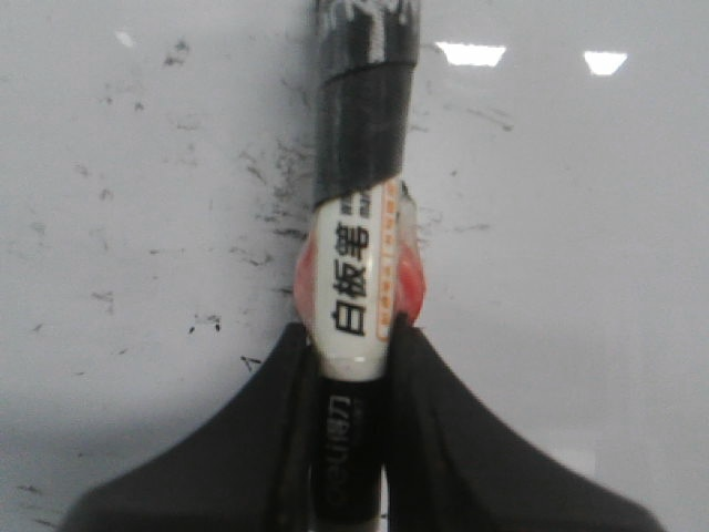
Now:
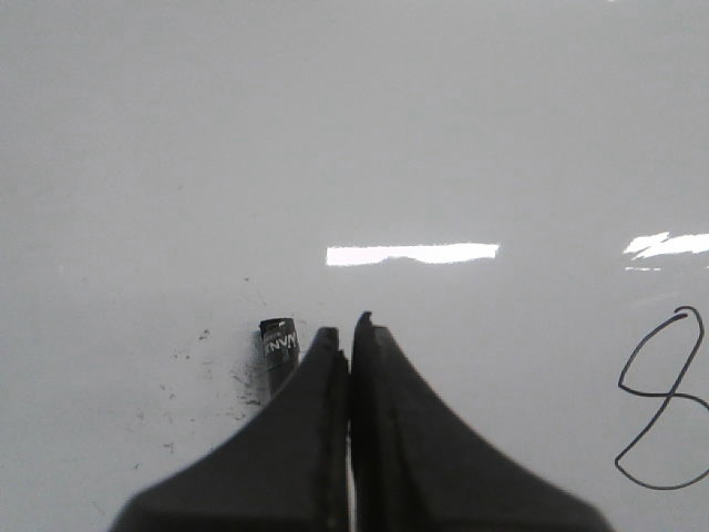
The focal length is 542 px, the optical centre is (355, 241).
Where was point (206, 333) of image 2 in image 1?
[182, 49]
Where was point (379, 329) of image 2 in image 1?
on the gripper
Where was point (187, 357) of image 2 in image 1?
[137, 107]
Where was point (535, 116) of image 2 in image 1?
out of view
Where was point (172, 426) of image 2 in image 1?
[110, 260]
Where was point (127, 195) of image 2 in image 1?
out of view
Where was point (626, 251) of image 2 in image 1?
out of view
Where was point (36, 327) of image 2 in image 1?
out of view
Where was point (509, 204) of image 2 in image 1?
out of view
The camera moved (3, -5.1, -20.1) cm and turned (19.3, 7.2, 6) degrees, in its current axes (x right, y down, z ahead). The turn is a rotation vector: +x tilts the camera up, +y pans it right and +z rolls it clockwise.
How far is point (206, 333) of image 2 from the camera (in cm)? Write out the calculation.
Match in image 1: (182, 49)
Lens distortion: small
With the camera's turn undone = (182, 49) rotated by (-19.3, -7.2, -6) degrees = (105, 257)
Shift in x = 105 − 206 = -101 px
Pixels from centre = 105 − 355 = -250 px
Depth = (focal length × move right − pixels from centre × move ahead) ÷ shift = (542 × 3 − (-250) × (-20.1)) ÷ (-101) = (1626 − 5025) ÷ (-101) = -3399 ÷ (-101) = 33.7 cm
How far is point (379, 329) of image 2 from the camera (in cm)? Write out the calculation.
Match in image 1: it moves with the camera, so can't triangulate
Depth ≈ 11.9 cm
